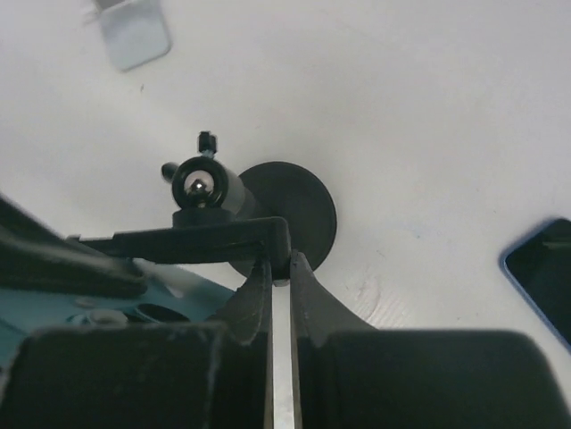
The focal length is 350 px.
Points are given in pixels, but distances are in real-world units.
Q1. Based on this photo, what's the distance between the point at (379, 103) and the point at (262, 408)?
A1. ~32.5 cm

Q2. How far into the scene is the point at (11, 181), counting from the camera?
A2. I'd estimate 36.3 cm.

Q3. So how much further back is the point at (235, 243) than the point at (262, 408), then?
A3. 6.3 cm, approximately.

